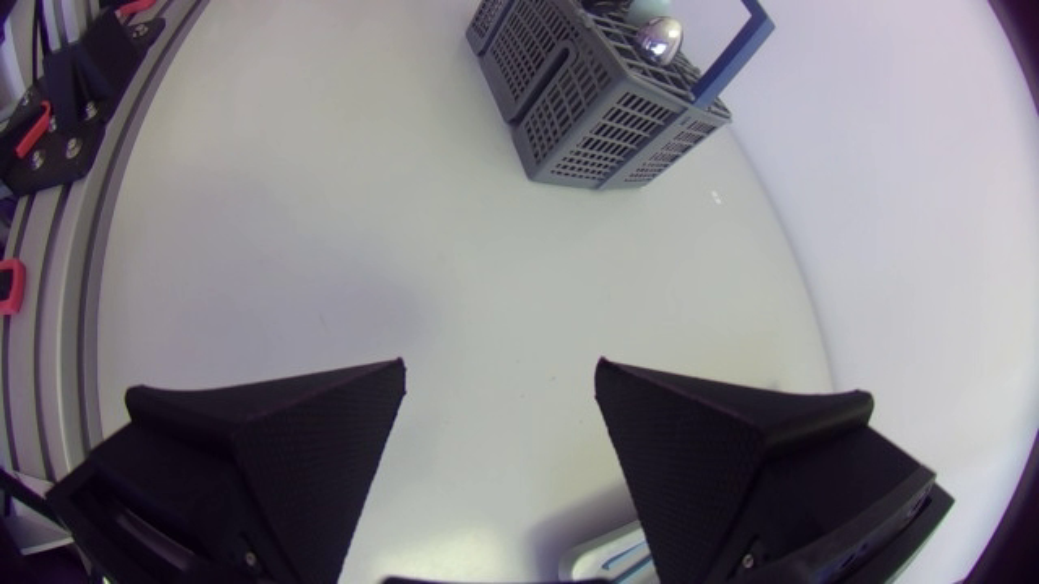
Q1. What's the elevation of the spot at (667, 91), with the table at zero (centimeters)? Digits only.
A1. 11.6

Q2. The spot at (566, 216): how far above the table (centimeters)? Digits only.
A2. 0.0

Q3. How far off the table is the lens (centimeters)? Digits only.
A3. 19.0

